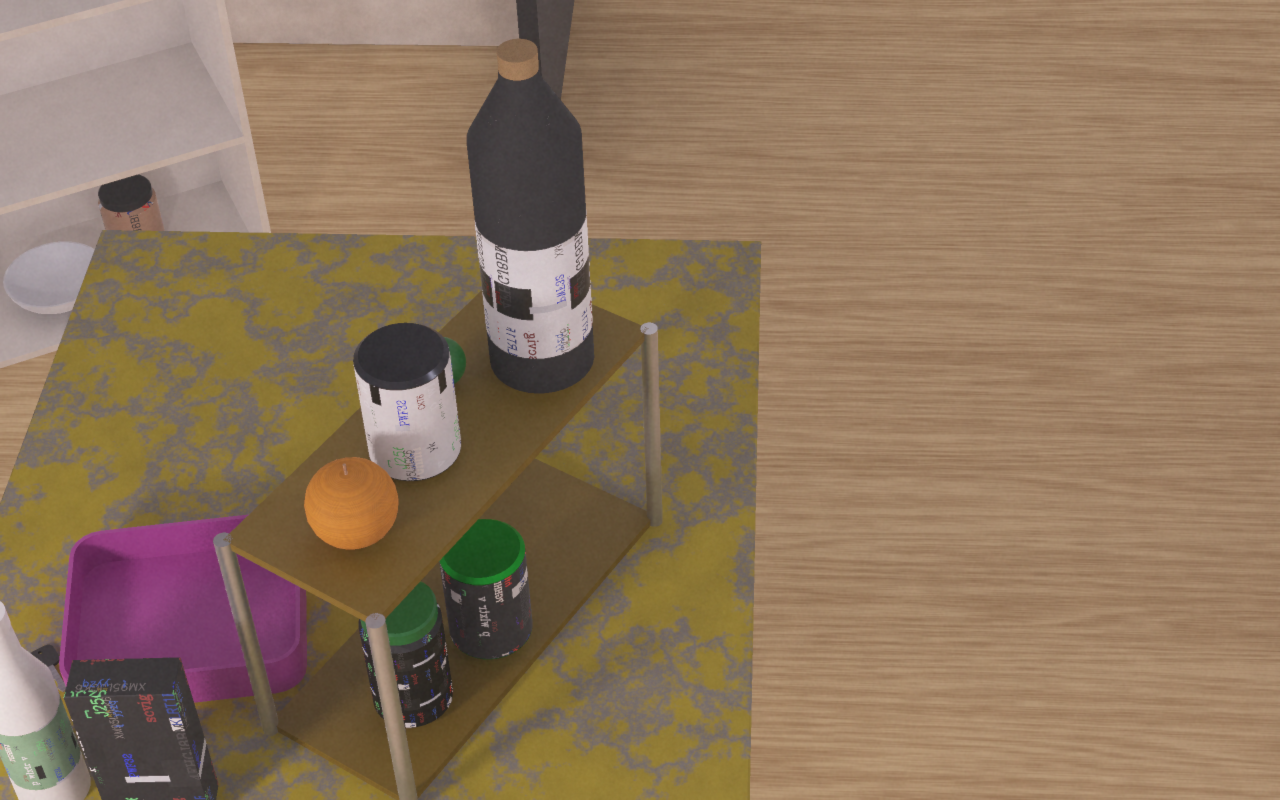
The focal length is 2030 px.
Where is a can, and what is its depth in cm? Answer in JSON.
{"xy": [487, 590], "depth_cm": 171.4}
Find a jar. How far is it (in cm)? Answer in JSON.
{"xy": [415, 658], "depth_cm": 166.6}
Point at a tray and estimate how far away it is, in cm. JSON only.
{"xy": [179, 607], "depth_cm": 184.3}
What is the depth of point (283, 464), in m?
1.970
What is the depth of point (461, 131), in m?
3.389
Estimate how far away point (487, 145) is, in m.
1.518
